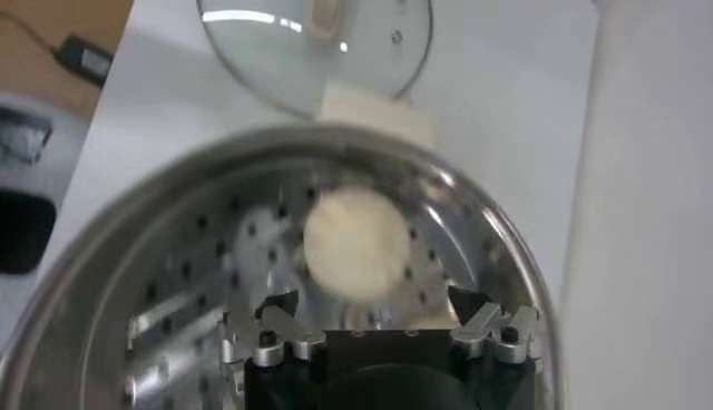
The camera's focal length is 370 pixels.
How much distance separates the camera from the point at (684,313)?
approximately 37.1 centimeters
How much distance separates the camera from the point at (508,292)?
approximately 26.8 centimeters
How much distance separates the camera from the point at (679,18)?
approximately 45.1 centimeters
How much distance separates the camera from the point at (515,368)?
approximately 14.6 centimeters
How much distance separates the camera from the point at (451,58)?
approximately 48.1 centimeters
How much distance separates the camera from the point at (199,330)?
approximately 24.1 centimeters
